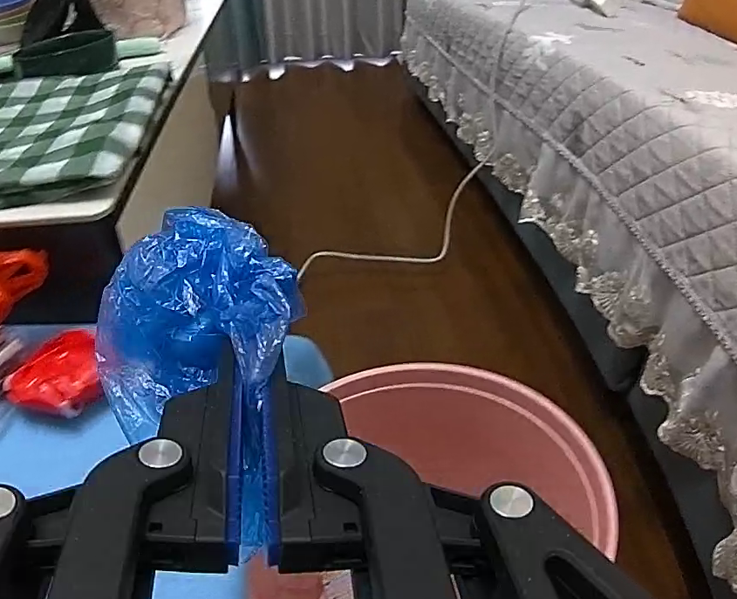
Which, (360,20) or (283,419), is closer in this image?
(283,419)

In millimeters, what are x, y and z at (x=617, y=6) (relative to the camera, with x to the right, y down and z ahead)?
(579, -590, 952)

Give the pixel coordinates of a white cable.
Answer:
[447,230]

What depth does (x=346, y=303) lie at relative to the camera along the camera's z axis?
0.886 metres

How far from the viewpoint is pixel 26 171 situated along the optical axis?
32.4 cm

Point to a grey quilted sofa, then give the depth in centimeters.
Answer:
[685, 171], 46.7 centimeters

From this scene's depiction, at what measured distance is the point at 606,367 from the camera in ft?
2.217

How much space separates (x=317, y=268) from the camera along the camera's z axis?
37.76 inches

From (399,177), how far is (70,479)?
1072mm

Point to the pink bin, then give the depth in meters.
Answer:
(494,432), 0.411 meters

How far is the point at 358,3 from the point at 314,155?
99.7 centimetres

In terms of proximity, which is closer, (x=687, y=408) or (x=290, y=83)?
(x=687, y=408)

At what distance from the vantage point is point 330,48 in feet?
6.637

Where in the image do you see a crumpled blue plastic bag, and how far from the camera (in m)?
(194, 320), 0.121 m

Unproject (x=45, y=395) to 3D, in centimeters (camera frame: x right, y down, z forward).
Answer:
(-19.8, 6.7, 29.1)

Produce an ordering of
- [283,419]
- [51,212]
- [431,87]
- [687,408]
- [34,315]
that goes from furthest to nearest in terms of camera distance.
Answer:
1. [431,87]
2. [687,408]
3. [34,315]
4. [51,212]
5. [283,419]

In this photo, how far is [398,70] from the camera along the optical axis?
196.2 centimetres

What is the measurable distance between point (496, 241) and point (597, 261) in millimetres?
389

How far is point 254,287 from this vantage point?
0.410 ft

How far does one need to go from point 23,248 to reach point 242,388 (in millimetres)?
317

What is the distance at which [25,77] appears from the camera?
0.511 m
